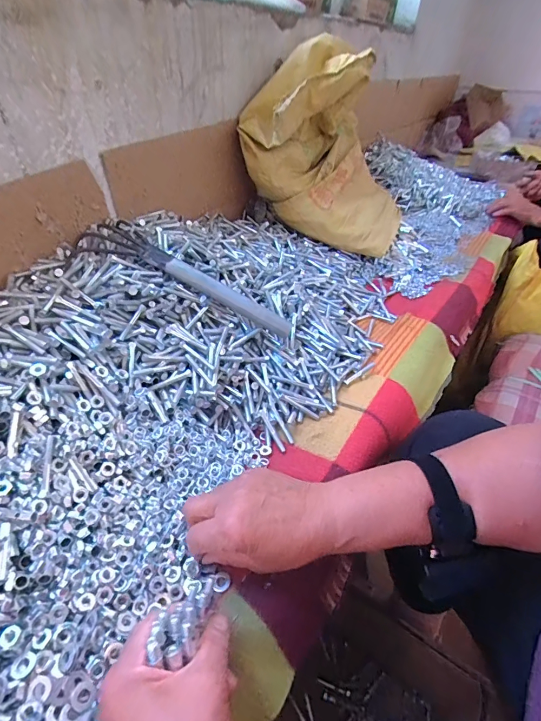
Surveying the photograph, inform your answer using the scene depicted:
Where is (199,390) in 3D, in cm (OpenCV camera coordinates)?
(-8.2, 3.5, 43.5)

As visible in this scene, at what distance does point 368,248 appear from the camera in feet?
2.614

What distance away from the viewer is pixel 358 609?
614 millimetres

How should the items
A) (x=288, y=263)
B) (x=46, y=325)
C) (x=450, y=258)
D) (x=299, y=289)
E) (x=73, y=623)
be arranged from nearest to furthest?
(x=73, y=623), (x=46, y=325), (x=299, y=289), (x=288, y=263), (x=450, y=258)

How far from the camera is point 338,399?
20.04 inches

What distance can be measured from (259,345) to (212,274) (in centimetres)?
12.6

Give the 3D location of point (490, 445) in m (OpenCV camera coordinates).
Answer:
(0.206, 0.079, 0.352)

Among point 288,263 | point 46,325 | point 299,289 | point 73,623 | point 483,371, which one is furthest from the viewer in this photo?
point 483,371

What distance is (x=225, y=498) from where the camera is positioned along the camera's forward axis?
12.46 inches

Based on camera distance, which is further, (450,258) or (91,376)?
(450,258)

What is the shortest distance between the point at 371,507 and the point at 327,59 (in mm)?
884

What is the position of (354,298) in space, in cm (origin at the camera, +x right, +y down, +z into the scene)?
(15.5, -11.5, 69.5)

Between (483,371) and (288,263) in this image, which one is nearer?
(288,263)

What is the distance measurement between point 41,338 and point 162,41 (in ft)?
1.594

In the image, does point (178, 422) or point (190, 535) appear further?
point (178, 422)

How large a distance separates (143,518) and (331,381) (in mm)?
287

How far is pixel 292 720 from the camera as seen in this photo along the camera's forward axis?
1.926 feet

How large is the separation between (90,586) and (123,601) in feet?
0.100

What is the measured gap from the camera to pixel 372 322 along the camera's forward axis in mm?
676

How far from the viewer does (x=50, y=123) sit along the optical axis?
47.3 cm

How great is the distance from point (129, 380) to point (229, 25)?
0.652 meters

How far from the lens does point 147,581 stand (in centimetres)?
33.0

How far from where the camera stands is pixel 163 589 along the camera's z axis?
32.9 centimetres
